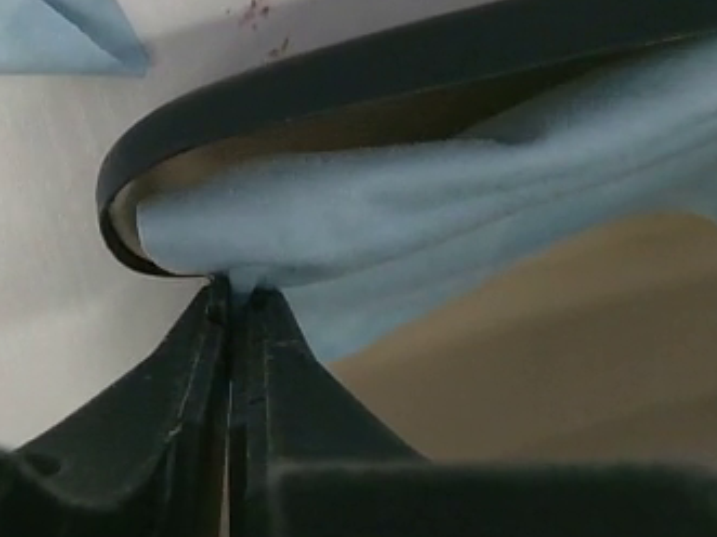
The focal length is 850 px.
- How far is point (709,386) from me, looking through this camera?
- 17.2 centimeters
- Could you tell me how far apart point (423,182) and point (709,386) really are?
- 8.3 centimeters
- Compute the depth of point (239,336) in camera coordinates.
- 12.0 centimeters
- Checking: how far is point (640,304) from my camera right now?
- 17.6 centimeters
